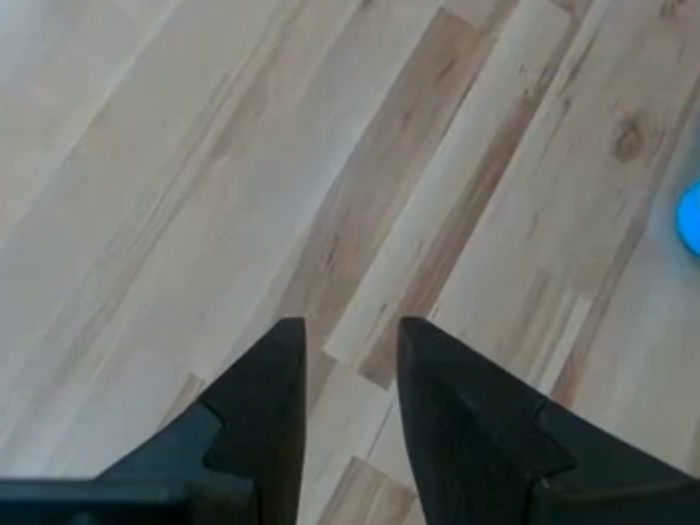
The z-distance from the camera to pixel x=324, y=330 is 37.0 centimetres.
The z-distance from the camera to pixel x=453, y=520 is 8.3 centimetres.
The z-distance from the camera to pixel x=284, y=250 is 37.0 centimetres.
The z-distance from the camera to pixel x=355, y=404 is 36.8 centimetres.
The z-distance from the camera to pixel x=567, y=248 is 41.5 centimetres.
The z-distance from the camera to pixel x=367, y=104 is 39.6 centimetres.
